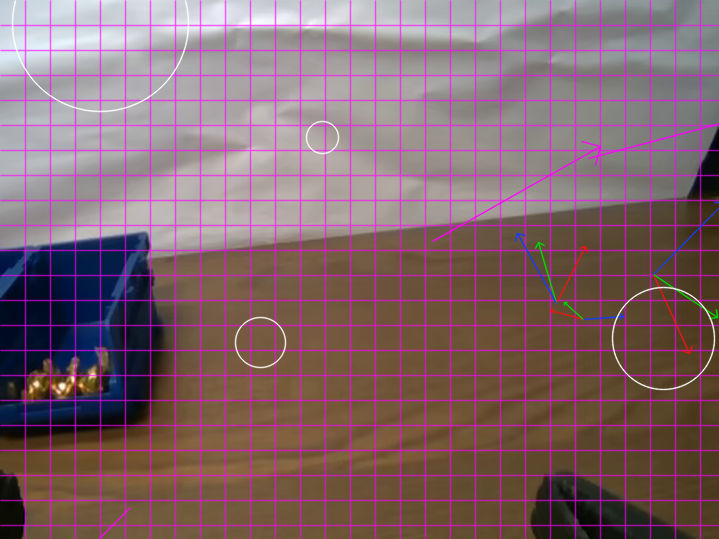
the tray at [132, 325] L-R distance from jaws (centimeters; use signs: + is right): -11
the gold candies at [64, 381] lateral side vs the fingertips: left
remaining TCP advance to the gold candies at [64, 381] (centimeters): 25
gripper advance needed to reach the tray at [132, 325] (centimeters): 26
